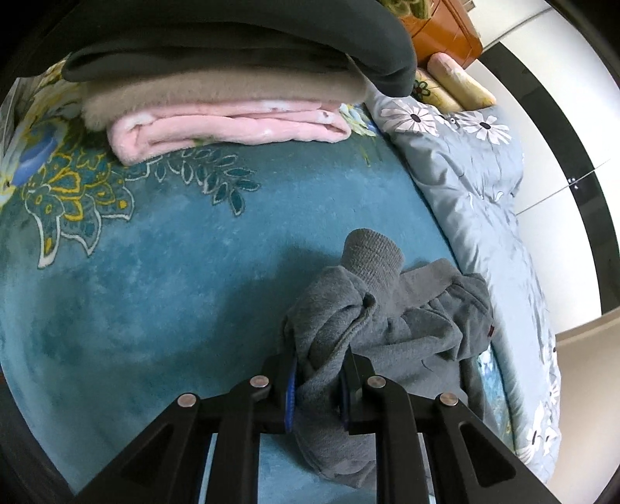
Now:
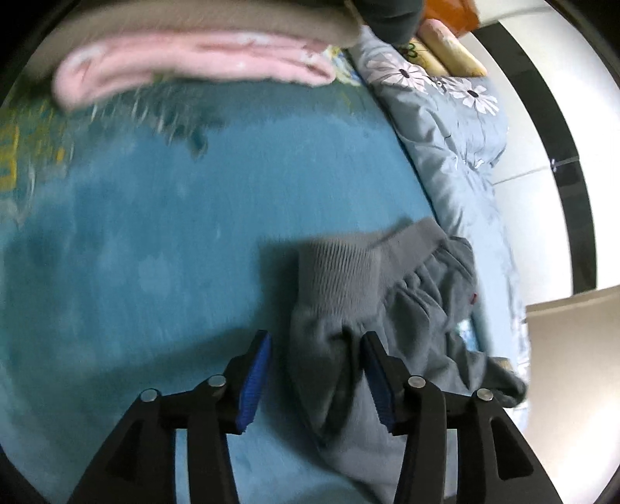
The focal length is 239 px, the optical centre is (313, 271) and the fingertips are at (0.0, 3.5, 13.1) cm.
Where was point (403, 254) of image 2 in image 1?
[418, 289]
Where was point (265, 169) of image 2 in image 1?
[294, 224]
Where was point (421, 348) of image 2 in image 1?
[432, 373]
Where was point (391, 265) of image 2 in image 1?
[408, 294]
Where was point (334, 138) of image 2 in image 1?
[353, 192]
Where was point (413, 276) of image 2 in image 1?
[427, 307]
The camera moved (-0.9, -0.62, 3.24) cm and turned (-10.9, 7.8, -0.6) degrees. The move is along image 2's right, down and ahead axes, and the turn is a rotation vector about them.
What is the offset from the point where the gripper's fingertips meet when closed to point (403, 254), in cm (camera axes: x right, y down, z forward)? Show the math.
Match in image 1: (418, 289)
Lens distortion: too large to triangulate
Depth by eye ≈ 20.2 cm
Right of the camera ≈ 8.0 cm
Down from the camera ≈ -1.5 cm
From the fingertips = (right, down, depth) - fingertips = (8.0, -1.5, 20.2) - (0.0, 3.5, 13.1) = (8.0, -5.0, 7.1) cm
Between the fingers? no
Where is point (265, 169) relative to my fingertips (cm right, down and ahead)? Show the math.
Match in image 1: (294, 224)
Lens distortion: small
Without the rotation = (294, 224) rotated by (10.9, -7.8, 0.6) degrees = (259, 172)
Disparity in x = 259 - 265 = -6 px, too small to triangulate
Depth by eye ≈ 15.9 cm
Right of the camera ≈ -3.5 cm
Down from the camera ≈ -7.4 cm
From the fingertips = (right, down, depth) - fingertips = (-3.5, -7.4, 15.9) - (0.0, 3.5, 13.1) = (-3.5, -10.9, 2.8) cm
Between the fingers? no
